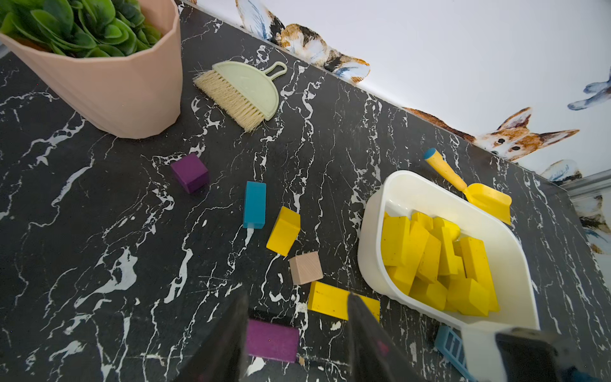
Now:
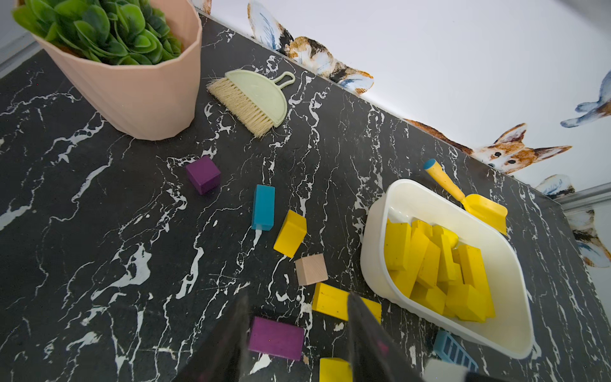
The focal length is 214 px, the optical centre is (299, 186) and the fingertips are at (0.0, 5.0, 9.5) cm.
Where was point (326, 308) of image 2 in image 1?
[322, 307]
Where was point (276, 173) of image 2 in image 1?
[268, 169]
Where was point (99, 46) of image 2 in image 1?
[63, 38]
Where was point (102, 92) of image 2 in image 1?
[72, 88]
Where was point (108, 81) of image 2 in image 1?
[76, 76]
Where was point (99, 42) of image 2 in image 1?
[64, 34]
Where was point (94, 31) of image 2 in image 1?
[56, 22]
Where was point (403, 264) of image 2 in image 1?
[402, 259]
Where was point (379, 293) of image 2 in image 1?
[377, 289]
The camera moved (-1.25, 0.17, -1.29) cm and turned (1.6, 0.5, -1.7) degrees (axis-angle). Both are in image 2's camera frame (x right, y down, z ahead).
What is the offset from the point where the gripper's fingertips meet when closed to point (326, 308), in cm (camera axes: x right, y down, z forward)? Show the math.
Match in image 1: (322, 307)
Lens distortion: small
Without the rotation = (322, 307) rotated by (-1.6, -0.5, 1.7) degrees = (317, 316)
Parallax in x = 317 - 326 = -9 px, too small to triangulate
Depth by eye ≈ 25.6 cm
Right of the camera ≈ 3.3 cm
Down from the camera ≈ 13.8 cm
Offset = (right, down, depth) - fingertips = (3.3, 13.8, 25.6) - (0.0, 5.0, 9.5) = (3.3, 8.8, 16.1) cm
If I closed now, would that point be between the fingertips? no
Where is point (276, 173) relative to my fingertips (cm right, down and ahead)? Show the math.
Match in image 1: (268, 169)
Lens distortion: small
Without the rotation = (268, 169) rotated by (-1.6, -0.5, 1.7) degrees = (267, 174)
Parallax in x = 267 - 276 = -9 px, too small to triangulate
Depth by eye ≈ 32.4 cm
Right of the camera ≈ -3.5 cm
Down from the camera ≈ -1.7 cm
Offset = (right, down, depth) - fingertips = (-3.5, -1.7, 32.4) - (0.0, 5.0, 9.5) = (-3.5, -6.7, 22.9) cm
If I closed now, would that point be between the fingertips? no
